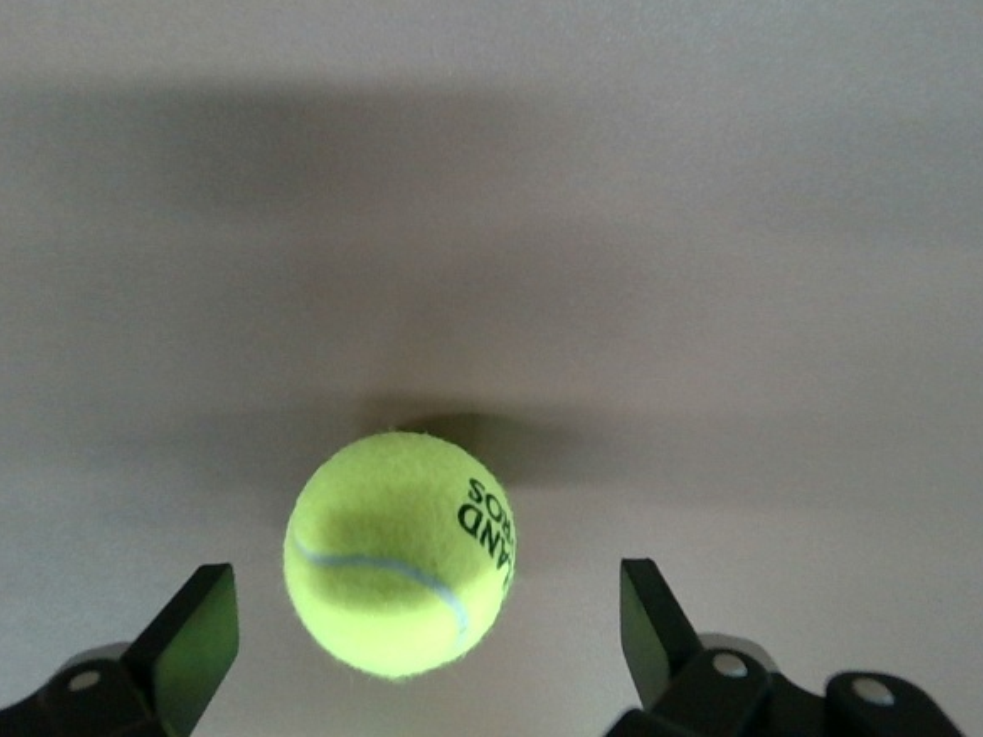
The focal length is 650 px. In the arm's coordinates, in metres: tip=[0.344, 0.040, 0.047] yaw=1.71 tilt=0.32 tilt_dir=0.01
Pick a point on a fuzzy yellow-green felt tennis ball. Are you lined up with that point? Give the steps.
Fuzzy yellow-green felt tennis ball: at (398, 554)
Going straight down, the gripper lands at: (428, 572)
Error right in the image ≈ -0.007 m
Error up in the image ≈ 0.009 m
Image right, in the arm's axes = (cos(yaw), sin(yaw)) = (cos(1.71), sin(1.71)) = (-0.139, 0.990)
Image up, in the arm's axes = (-sin(yaw), cos(yaw)) = (-0.990, -0.139)
Move = error right · image right + error up · image up = -0.007 · (-0.139, 0.990) + 0.009 · (-0.990, -0.139) = (-0.008, -0.008) m
Target = tip + move = (0.344, 0.040) + (-0.008, -0.008) = (0.336, 0.032) m
Length of the move = √((-0.008)² + (-0.008)²) = 0.011 m
Lined up (within 0.02 m)? 0.011 < 0.02, so yes
